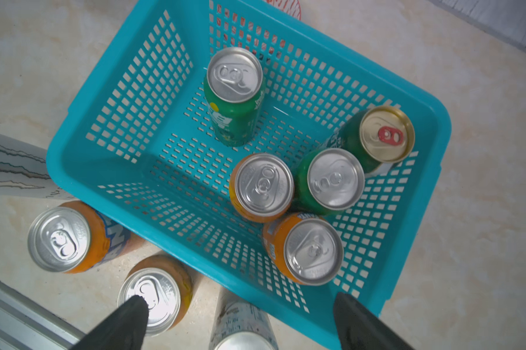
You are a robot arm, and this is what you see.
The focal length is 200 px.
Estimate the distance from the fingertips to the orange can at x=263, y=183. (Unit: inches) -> About 4.0 in
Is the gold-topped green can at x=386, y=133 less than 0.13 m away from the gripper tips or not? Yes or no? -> No
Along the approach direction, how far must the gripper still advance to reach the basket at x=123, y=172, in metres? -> About 0.164 m
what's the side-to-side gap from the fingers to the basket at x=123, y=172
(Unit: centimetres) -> 15.1 cm to the left
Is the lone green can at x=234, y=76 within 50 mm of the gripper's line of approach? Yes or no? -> No
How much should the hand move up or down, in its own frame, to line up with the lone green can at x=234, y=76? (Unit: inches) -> 3.6 in up
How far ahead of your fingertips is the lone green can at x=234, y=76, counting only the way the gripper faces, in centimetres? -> About 15.1 cm
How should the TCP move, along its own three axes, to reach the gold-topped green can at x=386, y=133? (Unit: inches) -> 5.4 in to the right; 1.8 in up; 5.0 in forward
